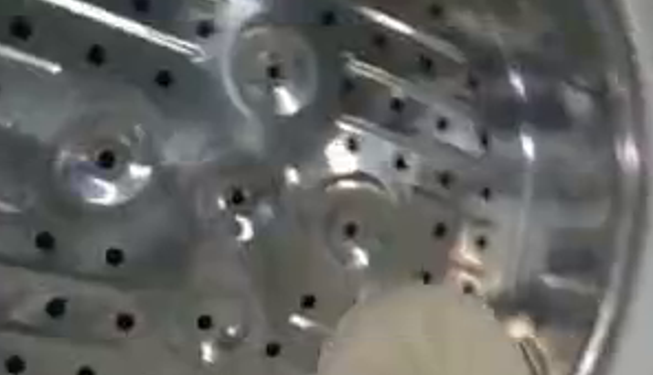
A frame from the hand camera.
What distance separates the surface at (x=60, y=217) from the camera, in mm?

265 mm

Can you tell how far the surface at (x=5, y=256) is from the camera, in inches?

10.2 in

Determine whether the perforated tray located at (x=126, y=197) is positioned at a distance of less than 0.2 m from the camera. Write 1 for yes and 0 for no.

0

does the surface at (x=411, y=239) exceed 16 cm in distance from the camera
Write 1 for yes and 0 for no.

1

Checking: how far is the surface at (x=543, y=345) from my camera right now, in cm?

29.8 cm

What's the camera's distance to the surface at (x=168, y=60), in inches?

11.0 in

